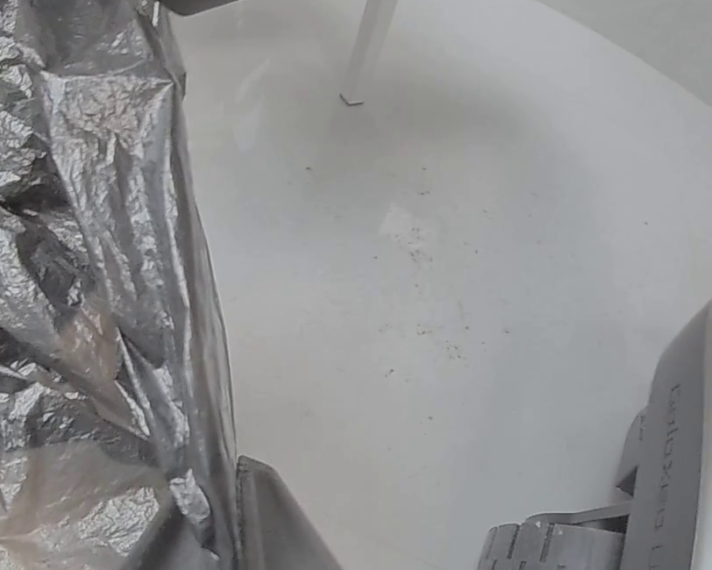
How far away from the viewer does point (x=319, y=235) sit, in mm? 446 mm
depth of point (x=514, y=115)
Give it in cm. 68.5 cm
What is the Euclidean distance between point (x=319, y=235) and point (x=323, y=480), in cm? 22.5 cm
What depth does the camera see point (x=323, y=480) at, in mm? 334 mm
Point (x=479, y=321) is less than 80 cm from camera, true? yes
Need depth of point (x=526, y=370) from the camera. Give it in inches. 17.7 in
